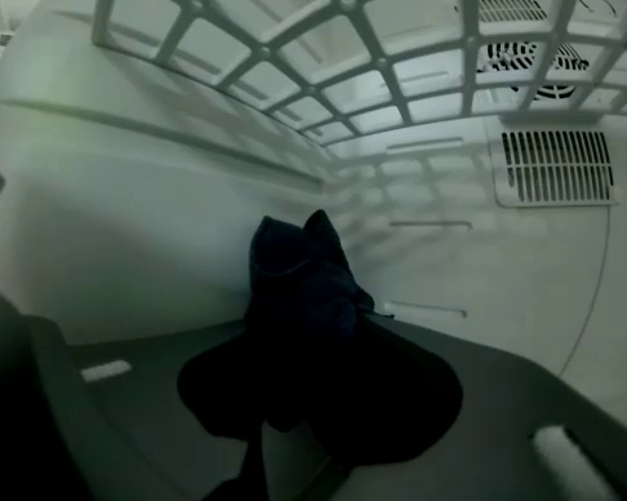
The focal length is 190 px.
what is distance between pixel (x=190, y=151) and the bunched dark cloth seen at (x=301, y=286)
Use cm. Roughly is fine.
~8 cm

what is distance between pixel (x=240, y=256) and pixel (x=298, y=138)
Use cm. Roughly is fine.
~9 cm

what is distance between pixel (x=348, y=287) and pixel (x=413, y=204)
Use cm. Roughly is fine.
~8 cm

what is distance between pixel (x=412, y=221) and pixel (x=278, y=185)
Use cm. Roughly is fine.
~10 cm

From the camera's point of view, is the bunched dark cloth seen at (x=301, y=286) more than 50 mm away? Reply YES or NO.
YES

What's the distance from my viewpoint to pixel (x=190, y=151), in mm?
~67 mm

